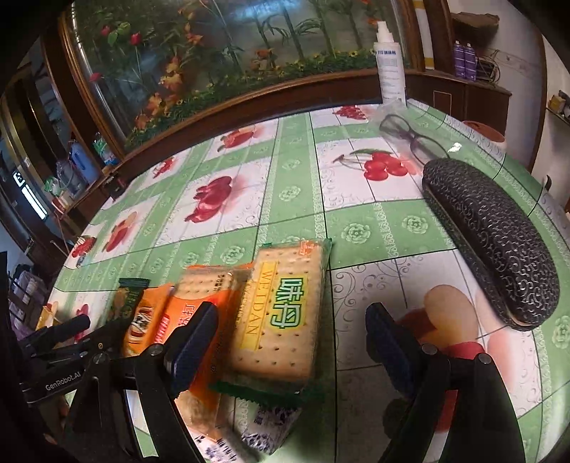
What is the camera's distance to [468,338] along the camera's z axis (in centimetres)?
9.0

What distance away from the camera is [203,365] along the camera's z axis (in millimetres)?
99

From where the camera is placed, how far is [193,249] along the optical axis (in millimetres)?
203

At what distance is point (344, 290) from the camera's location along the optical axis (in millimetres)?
137

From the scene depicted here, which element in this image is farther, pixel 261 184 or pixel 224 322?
pixel 261 184

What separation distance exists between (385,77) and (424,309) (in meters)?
0.354

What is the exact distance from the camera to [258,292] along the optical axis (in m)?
0.127

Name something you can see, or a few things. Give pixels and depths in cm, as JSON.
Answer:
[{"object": "cracker pack", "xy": [281, 313], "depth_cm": 11.3}]

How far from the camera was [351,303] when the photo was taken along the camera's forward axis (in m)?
0.129

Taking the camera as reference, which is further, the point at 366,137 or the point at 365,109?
the point at 365,109

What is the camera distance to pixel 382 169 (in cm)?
20.6

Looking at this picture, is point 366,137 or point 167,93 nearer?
point 366,137

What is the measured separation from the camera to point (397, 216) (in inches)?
6.38

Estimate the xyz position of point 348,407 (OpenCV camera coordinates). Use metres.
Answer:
(0.030, 0.086, 0.090)

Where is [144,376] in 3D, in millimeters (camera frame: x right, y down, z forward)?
(-50, 45, 52)

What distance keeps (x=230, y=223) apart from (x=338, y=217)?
106 mm

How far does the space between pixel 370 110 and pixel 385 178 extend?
0.233 m

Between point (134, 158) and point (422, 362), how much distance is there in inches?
60.14
